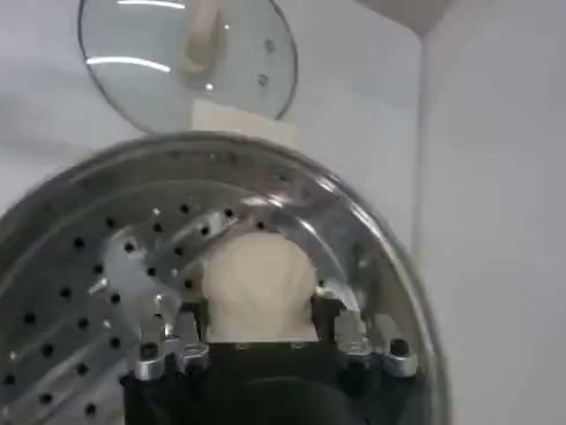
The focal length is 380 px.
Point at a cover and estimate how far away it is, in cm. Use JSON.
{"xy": [186, 52], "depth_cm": 45.2}
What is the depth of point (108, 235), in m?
0.262
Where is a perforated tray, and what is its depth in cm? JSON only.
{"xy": [103, 312], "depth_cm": 25.1}
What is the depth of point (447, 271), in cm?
47.8
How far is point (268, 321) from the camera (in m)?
0.189
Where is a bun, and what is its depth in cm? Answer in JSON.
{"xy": [258, 289], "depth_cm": 19.5}
